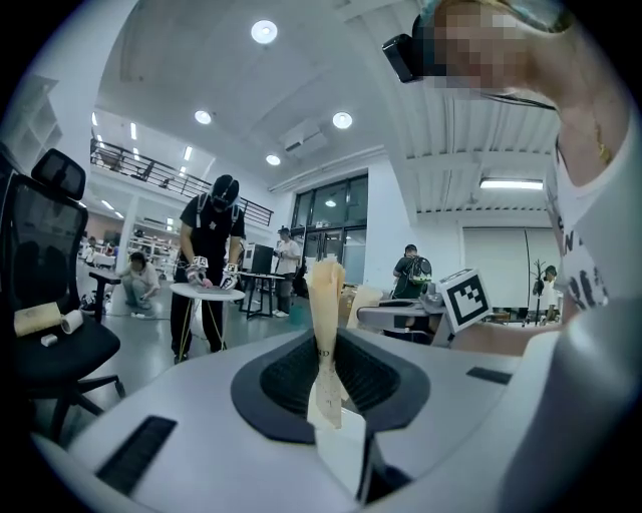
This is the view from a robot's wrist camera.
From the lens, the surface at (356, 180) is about 488.9 cm away.
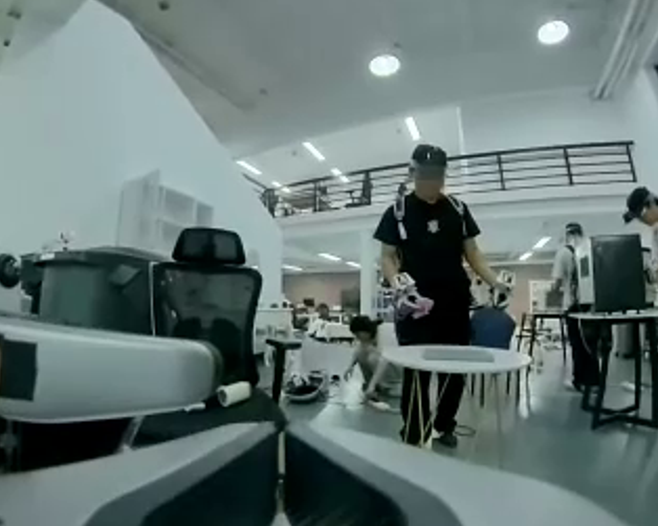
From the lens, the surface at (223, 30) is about 472.4 cm away.
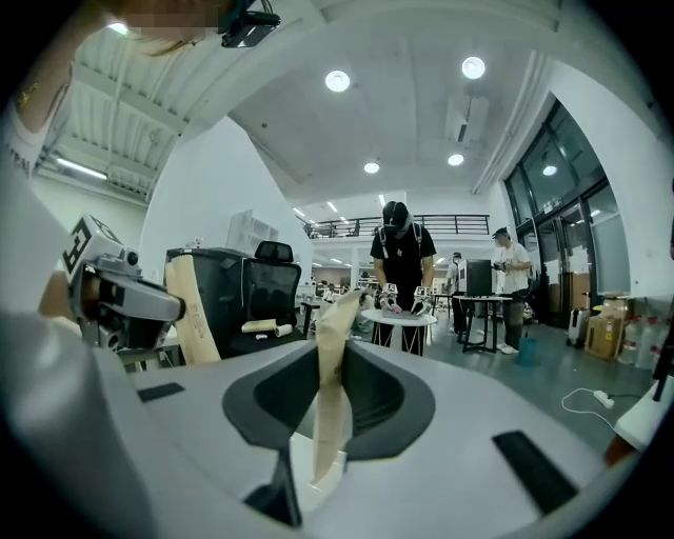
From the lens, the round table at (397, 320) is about 84.0 cm away.
